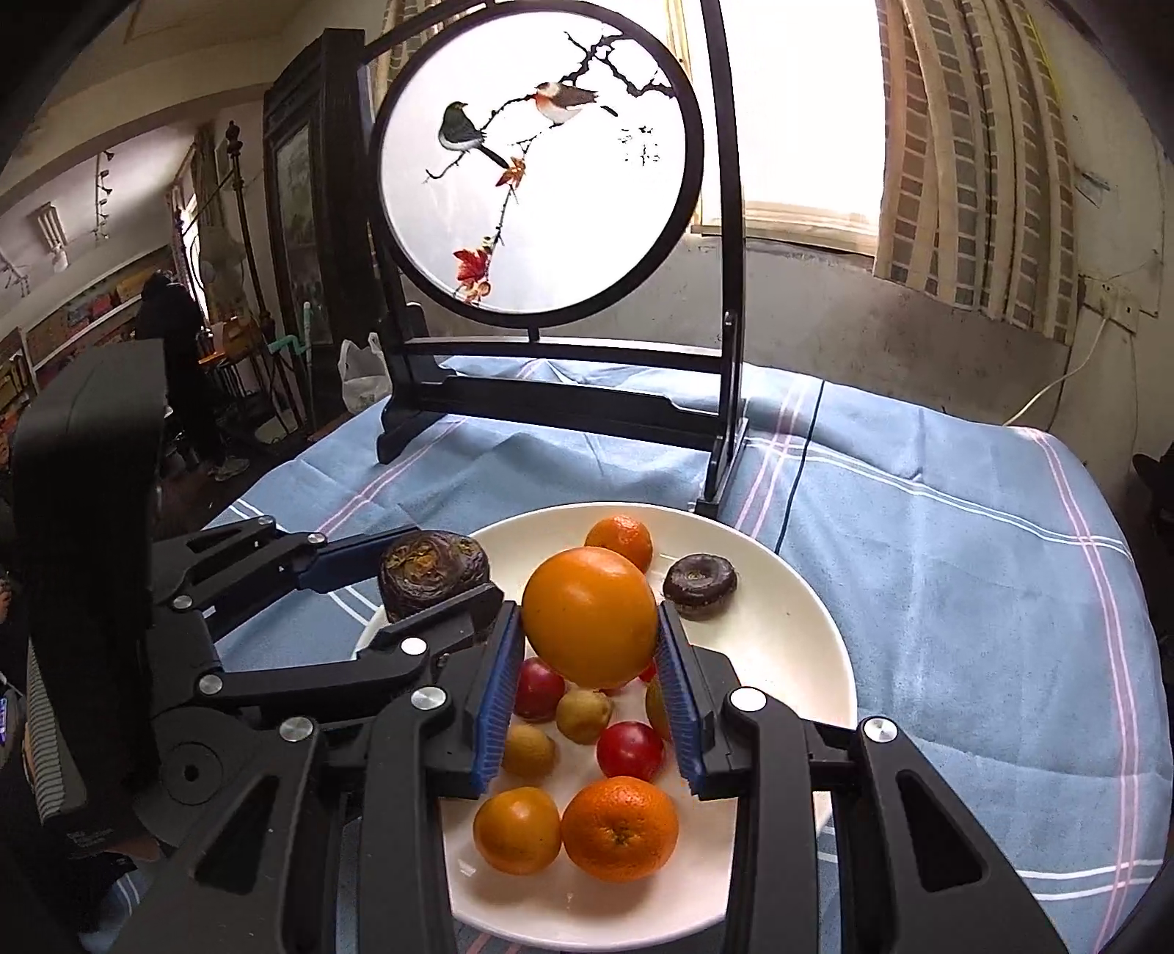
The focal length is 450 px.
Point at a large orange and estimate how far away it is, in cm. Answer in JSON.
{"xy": [591, 617], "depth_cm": 10.5}
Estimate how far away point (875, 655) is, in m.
0.22
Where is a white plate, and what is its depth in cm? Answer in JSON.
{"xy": [793, 632], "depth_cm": 21.9}
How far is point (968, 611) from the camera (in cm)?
22.0
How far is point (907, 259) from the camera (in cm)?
56.5
